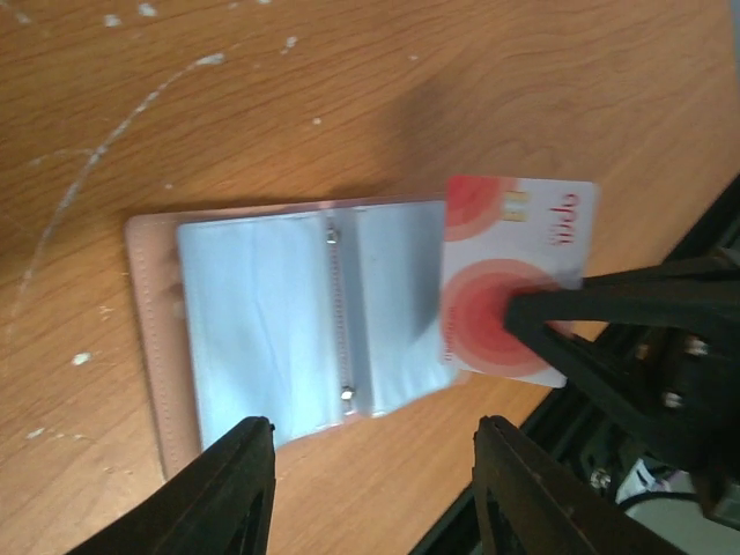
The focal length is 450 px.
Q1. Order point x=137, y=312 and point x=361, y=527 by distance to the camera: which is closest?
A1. Point x=137, y=312.

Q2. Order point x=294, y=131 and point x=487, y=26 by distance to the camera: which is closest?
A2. Point x=294, y=131.

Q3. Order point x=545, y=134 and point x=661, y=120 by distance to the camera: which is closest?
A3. Point x=545, y=134.

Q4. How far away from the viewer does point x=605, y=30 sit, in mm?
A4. Roughly 300 millimetres.

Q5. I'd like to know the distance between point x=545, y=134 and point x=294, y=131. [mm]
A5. Roughly 167 millimetres.

